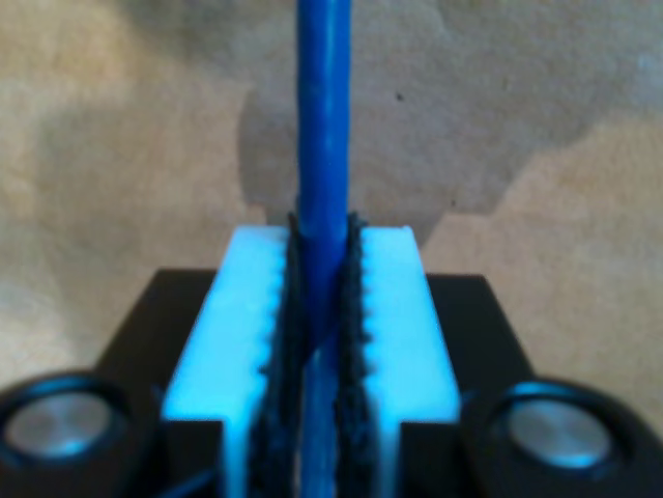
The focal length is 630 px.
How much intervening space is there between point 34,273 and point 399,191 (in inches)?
3.09

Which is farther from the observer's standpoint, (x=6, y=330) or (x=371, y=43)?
(x=6, y=330)

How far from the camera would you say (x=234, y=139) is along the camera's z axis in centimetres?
11.3

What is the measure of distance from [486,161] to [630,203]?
25 millimetres

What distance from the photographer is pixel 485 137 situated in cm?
10.6

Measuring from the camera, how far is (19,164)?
0.397ft

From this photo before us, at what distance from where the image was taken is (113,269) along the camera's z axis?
13.0cm

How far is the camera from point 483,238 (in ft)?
0.378

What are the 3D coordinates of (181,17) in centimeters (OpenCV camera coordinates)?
(-2.6, -3.7, 10.4)

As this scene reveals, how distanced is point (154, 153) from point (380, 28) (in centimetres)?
4.6

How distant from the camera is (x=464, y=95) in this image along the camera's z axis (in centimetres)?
10.4

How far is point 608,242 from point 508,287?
19mm

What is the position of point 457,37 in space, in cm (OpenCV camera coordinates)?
(1.9, -3.3, 10.0)

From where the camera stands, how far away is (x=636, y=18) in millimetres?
95

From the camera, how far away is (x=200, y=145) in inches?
4.49

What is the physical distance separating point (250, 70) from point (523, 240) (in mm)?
57

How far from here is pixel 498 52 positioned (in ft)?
0.328

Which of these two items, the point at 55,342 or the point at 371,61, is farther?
the point at 55,342

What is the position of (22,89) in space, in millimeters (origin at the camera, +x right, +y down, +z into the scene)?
(-57, -28, 113)

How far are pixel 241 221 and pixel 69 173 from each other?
0.110 feet
